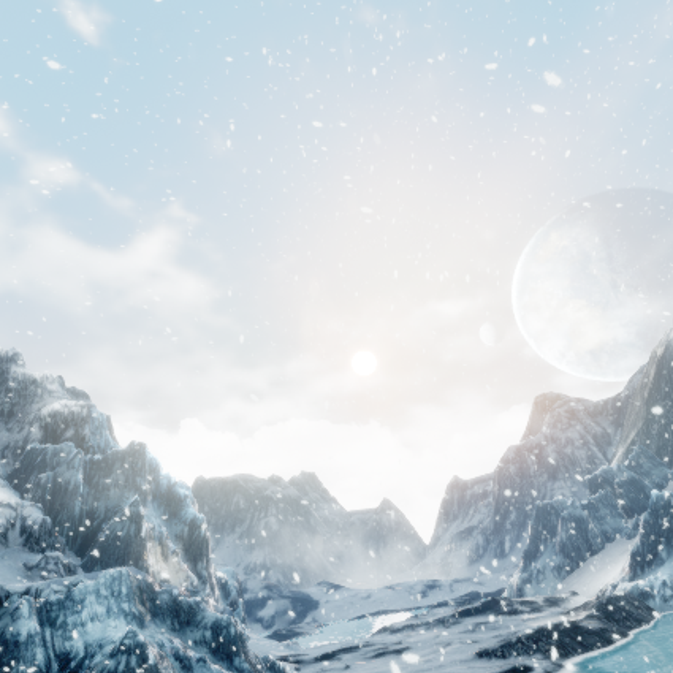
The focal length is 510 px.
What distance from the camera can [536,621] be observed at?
25833 mm

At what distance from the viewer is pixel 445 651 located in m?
21.9

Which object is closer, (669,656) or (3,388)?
(669,656)

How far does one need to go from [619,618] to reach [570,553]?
61.8ft

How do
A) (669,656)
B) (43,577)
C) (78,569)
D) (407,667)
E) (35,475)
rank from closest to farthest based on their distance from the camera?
(669,656) → (407,667) → (43,577) → (78,569) → (35,475)

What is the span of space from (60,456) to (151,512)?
6680 mm

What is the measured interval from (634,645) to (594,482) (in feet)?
104

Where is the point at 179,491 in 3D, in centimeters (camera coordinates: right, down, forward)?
(-1107, 1130, 3790)

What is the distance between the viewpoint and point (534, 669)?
1648cm

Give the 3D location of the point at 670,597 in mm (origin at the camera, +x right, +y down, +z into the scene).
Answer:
(17522, 13679, 24699)

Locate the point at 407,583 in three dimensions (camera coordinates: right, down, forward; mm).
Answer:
(9356, 31351, 63216)

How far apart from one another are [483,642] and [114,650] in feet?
51.3

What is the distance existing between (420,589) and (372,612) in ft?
22.7

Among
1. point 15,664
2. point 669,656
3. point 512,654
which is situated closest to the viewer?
point 15,664

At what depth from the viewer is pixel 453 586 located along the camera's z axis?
61129 mm

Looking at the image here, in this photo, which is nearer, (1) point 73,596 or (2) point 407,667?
(1) point 73,596

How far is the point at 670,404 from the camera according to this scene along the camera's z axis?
1952 inches

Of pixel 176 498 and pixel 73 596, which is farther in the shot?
pixel 176 498

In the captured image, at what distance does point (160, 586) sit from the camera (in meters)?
19.2

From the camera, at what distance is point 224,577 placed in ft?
121

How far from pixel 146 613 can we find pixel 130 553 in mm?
13392

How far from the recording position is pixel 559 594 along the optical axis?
3433cm

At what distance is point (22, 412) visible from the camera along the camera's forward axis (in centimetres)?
3960
